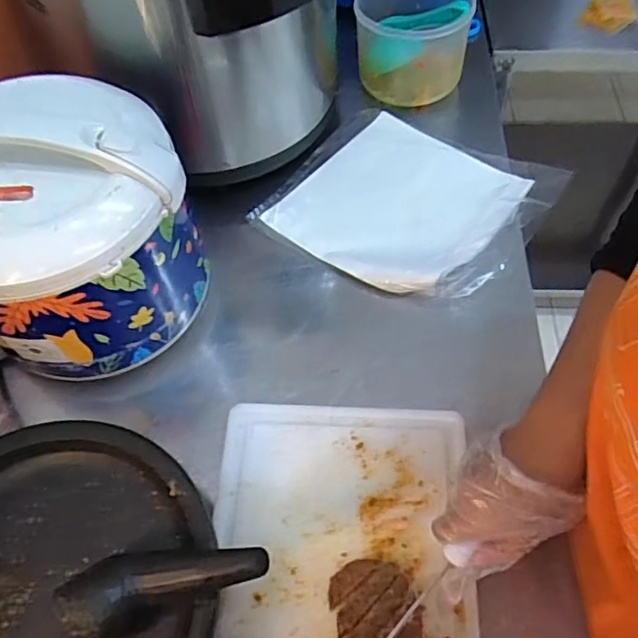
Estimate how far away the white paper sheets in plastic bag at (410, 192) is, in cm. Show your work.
Edge pixels: (250, 218), (569, 172)
Real size ~ 42.6 cm
Size in pixels = sqrt((569 - 250)**2 + (218 - 172)**2) = 322 px
Focal length ~ 570 px
Distance = focal length * real size / size in pixels = 570 * 42.6 / 322 = 75.4 cm
